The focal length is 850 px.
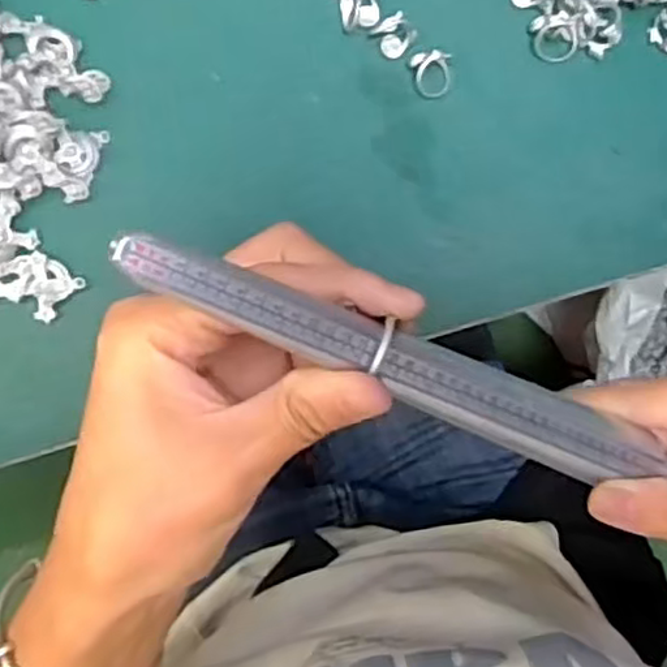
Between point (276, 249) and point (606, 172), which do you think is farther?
point (606, 172)

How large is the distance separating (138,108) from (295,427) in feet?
0.861

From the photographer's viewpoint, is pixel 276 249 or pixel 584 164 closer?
pixel 276 249

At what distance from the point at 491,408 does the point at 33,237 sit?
10.96 inches

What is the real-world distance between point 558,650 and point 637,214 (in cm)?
23.8

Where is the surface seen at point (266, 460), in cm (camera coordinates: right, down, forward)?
(-1.7, 3.3, 22.0)

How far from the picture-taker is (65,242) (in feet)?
1.412

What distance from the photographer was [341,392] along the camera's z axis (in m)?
0.213

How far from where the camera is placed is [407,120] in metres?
0.423

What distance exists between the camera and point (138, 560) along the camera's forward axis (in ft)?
0.723

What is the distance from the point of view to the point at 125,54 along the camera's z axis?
16.87 inches

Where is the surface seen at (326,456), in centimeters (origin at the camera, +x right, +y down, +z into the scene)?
(-0.5, 8.7, 60.0)

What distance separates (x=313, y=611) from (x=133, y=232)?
0.209 m

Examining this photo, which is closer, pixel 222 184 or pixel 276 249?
pixel 276 249

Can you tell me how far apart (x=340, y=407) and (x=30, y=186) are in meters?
0.265

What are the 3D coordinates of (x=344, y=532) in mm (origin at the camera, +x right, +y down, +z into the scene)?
(7, 127, 541)

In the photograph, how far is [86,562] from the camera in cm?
22.4

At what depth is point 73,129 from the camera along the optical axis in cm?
42.6

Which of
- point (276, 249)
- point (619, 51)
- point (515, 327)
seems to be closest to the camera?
point (276, 249)

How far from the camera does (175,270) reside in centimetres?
19.1

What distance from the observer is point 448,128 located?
1.393ft

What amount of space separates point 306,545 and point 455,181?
235 millimetres

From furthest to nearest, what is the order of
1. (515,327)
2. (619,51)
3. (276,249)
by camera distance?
(515,327), (619,51), (276,249)
